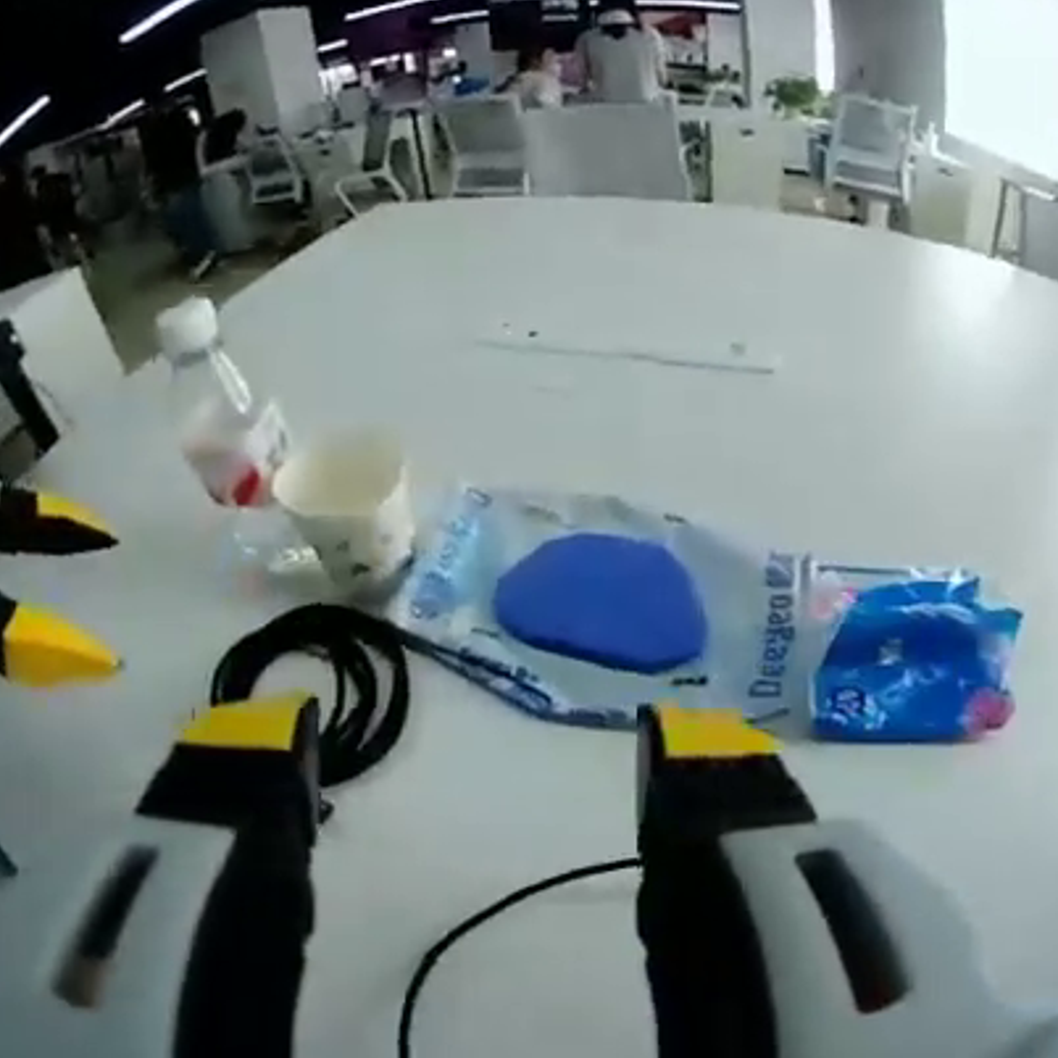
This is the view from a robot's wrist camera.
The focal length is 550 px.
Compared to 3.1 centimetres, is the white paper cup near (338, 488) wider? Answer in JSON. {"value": true}
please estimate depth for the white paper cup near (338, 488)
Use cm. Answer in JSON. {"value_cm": 28.3}
